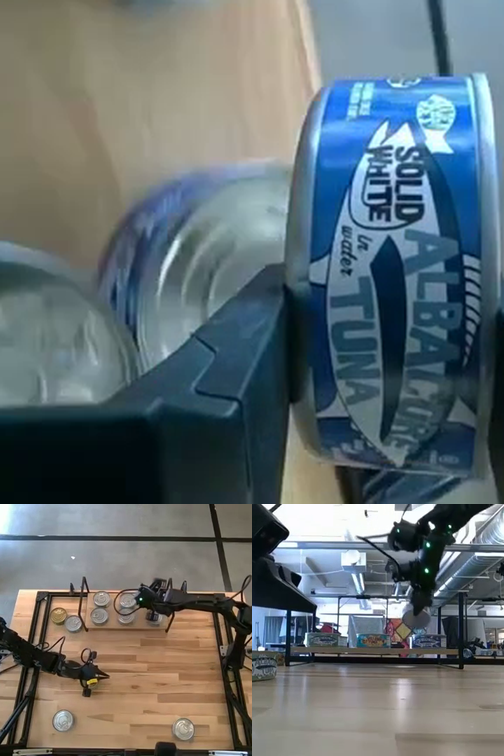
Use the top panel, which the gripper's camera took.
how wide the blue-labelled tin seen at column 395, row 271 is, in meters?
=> 0.032 m
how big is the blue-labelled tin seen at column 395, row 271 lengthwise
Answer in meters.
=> 0.065 m
